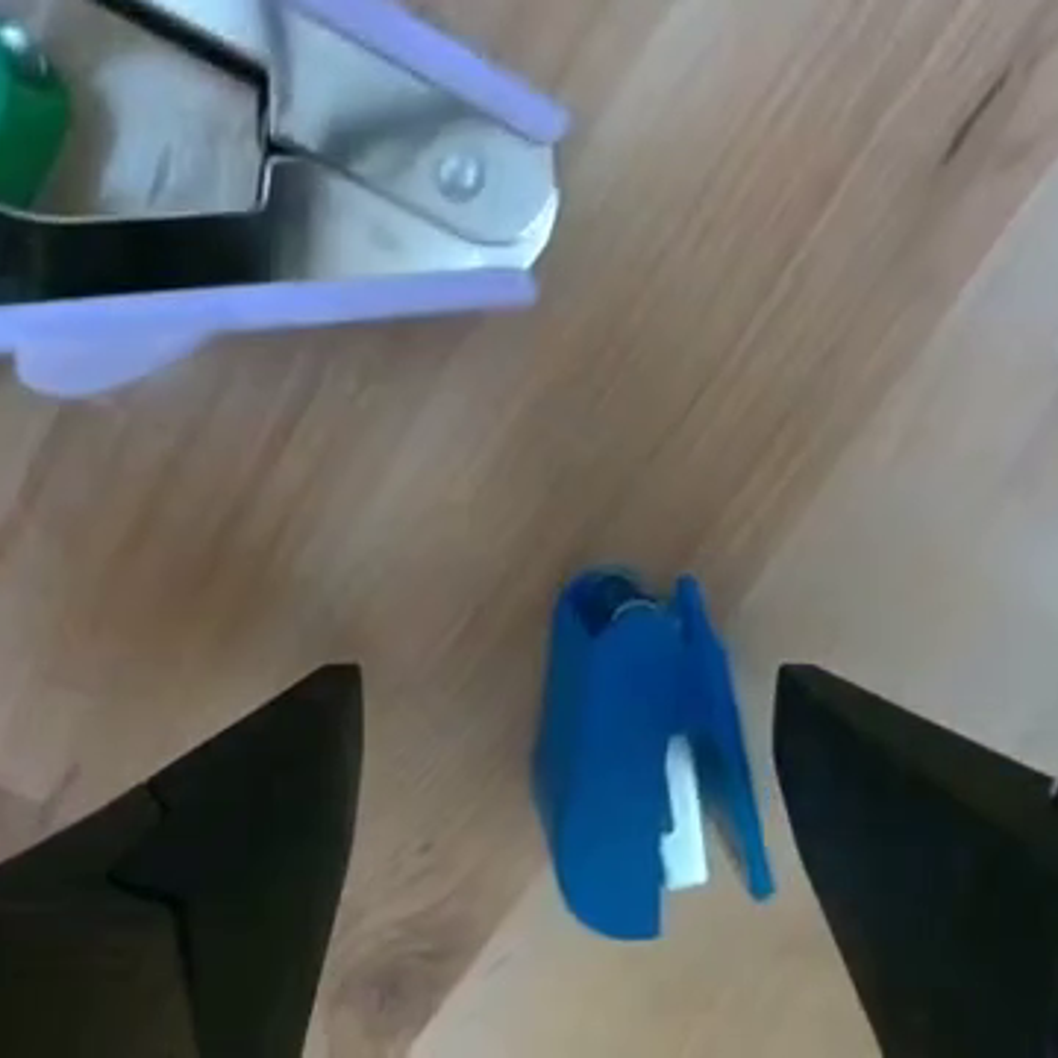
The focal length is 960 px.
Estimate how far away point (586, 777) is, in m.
0.102
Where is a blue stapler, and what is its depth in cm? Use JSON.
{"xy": [642, 753], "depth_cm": 10.2}
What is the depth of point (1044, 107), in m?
0.101
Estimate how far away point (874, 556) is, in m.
0.114
